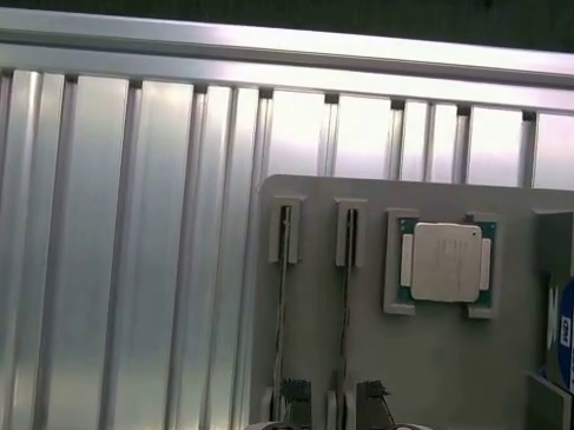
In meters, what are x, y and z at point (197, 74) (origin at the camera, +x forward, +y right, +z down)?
(0.286, -0.054, -0.085)

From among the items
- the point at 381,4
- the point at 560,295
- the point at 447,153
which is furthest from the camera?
the point at 381,4

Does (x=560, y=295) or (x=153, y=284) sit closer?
(x=560, y=295)

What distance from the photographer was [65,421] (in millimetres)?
285

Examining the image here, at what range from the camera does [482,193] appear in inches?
10.47

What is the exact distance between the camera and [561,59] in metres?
0.273

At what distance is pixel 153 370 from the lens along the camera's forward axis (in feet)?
0.927

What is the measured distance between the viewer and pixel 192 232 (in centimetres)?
28.4

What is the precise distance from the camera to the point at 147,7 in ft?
3.811

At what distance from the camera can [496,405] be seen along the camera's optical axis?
26.0 centimetres

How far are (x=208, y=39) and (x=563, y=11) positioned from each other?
1184 millimetres

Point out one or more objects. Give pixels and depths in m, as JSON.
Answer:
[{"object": "square silvery processor chip", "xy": [444, 265], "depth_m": 0.250}, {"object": "grey holder tray", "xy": [489, 358], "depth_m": 0.260}]

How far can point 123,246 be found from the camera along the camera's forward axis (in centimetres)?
28.5

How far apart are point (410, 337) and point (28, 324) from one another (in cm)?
22.9

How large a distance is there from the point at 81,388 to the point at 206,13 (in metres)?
1.058

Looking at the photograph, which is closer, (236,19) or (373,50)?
(373,50)

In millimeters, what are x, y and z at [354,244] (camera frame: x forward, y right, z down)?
(248, 36, 16)

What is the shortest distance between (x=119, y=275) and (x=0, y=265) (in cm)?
7.4
